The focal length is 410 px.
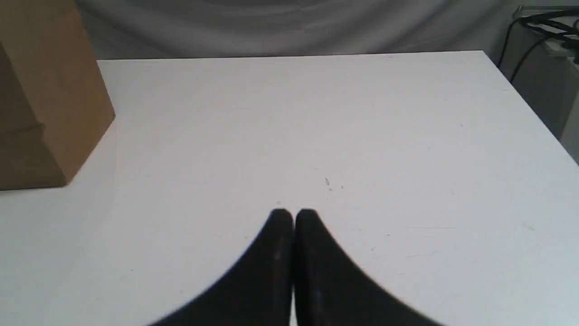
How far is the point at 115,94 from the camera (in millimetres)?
550

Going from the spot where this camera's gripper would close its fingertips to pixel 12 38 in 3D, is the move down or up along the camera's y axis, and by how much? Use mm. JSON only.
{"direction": "up", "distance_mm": 111}

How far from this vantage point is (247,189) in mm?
379

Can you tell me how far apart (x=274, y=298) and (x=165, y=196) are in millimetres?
328

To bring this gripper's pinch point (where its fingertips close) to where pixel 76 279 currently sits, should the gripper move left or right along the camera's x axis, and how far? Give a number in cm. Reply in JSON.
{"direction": "left", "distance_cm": 16.0}

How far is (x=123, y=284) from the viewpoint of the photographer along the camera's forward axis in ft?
0.985

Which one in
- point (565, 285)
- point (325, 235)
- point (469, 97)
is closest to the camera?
point (325, 235)

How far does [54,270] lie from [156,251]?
0.074m

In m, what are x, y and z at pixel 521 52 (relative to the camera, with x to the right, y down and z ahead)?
(0.496, -0.187, 0.907)

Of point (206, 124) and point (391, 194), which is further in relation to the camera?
point (206, 124)

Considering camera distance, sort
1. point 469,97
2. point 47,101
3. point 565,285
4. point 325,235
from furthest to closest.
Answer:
point 469,97, point 47,101, point 565,285, point 325,235

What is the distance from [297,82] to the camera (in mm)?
552

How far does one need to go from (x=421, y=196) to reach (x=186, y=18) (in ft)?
2.932

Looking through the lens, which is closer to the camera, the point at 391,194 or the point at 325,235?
the point at 325,235

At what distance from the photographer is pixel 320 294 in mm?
71

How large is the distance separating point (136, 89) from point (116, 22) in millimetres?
611

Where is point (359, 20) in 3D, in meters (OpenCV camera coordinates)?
(0.180, -0.324, 1.132)

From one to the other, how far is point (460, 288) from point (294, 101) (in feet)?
0.958

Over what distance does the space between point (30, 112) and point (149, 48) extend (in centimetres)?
80.1

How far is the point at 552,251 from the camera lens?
1.008ft

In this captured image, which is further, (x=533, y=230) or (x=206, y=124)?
(x=206, y=124)

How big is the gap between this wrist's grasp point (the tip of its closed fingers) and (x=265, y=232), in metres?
0.024

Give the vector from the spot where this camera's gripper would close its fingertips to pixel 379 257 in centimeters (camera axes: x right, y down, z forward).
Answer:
(6.4, 5.9, 18.8)

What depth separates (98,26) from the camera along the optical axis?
106.8 centimetres

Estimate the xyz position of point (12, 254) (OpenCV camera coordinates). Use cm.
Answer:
(-22.2, 9.2, 32.8)

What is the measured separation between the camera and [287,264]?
0.281 feet

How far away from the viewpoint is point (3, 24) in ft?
1.074
